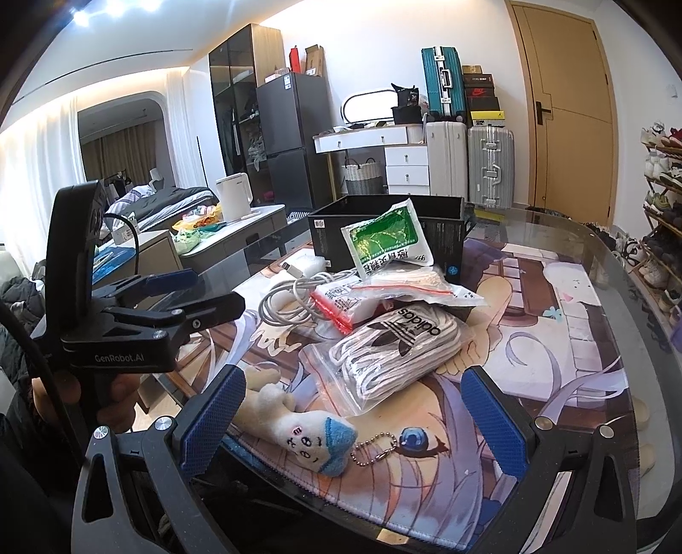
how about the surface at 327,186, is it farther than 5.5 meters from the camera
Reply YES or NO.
NO
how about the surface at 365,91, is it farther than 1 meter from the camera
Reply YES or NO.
YES
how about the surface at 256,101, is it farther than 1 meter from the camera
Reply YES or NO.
YES
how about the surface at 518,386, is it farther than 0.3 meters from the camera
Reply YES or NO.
NO
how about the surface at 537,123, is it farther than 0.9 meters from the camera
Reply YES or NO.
YES
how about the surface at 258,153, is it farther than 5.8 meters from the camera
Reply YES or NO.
NO
